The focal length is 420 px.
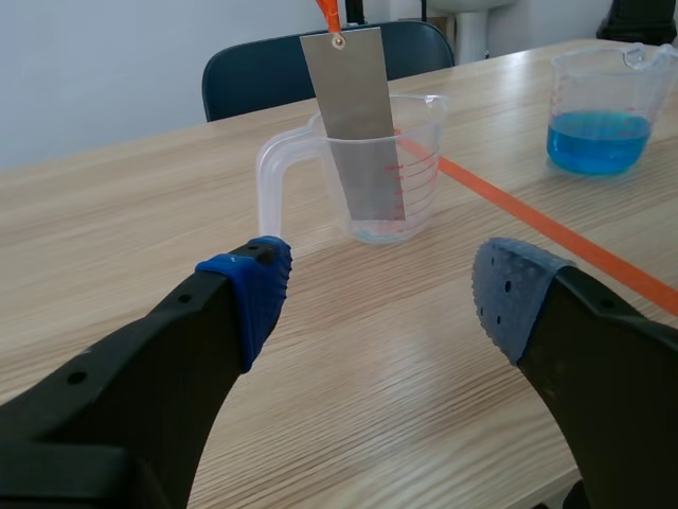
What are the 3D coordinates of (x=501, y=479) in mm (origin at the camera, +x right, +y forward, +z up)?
(64, 166, -88)

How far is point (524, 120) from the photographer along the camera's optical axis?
482mm

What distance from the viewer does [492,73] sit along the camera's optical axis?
2.149ft

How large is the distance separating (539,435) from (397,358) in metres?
0.074

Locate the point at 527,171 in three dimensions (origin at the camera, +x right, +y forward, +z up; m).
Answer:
(0.168, 0.378, 0.083)

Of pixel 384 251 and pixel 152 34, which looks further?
pixel 152 34

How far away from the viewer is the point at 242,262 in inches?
4.41

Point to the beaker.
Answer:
(381,170)

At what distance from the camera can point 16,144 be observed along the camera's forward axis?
0.945m

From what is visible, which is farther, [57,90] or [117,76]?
[117,76]

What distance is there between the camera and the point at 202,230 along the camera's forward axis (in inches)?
13.88

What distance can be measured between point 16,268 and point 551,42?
2591 mm

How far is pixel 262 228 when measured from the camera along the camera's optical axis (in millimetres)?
293

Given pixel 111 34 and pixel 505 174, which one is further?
pixel 111 34

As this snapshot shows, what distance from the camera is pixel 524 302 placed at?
11.3cm

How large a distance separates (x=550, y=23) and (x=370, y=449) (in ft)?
8.490

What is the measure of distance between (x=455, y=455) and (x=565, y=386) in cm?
9.3

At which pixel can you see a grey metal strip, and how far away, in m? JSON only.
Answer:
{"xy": [359, 117], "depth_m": 0.242}

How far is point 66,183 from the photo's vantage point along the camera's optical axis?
46.8cm
